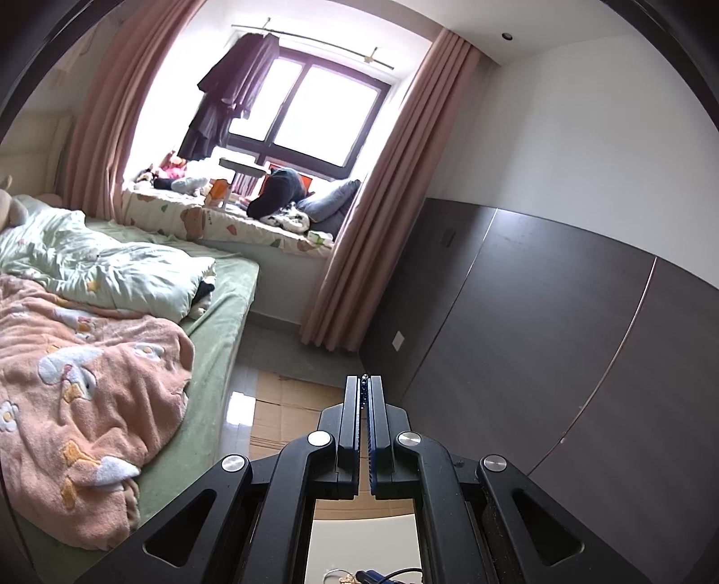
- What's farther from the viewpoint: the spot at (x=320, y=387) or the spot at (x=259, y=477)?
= spot at (x=320, y=387)
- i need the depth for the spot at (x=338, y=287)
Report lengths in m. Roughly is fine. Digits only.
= 1.6
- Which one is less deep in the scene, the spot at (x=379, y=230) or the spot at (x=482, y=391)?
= spot at (x=482, y=391)
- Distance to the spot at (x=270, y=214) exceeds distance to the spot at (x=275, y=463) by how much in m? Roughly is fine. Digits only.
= 1.6
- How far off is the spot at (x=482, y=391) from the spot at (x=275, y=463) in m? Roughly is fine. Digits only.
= 1.0
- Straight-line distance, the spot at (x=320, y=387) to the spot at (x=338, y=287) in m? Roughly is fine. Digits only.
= 0.6
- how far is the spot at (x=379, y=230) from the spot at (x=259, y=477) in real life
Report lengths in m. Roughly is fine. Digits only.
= 1.5
